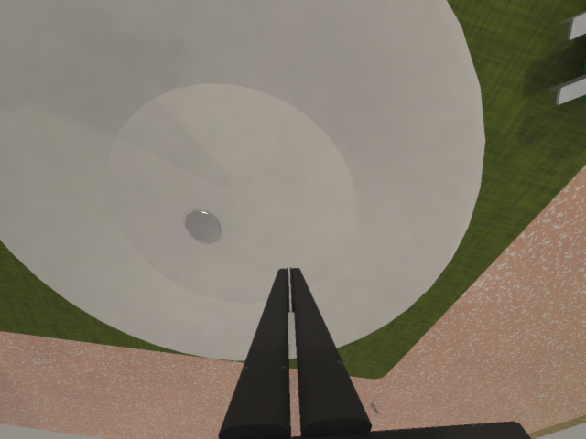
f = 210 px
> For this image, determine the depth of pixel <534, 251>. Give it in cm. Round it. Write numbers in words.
Fourteen centimetres.
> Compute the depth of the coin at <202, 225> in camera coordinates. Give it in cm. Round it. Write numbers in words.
Twelve centimetres.
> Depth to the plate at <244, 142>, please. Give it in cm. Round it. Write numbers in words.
Ten centimetres.
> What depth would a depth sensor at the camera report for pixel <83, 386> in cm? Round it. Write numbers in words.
Twenty-four centimetres.
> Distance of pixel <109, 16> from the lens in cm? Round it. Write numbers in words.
Seven centimetres.
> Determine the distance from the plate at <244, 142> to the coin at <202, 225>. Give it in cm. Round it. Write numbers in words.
Five centimetres.
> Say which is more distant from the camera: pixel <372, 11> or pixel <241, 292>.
Pixel <241, 292>.
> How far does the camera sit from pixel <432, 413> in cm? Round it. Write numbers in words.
Twenty-eight centimetres.
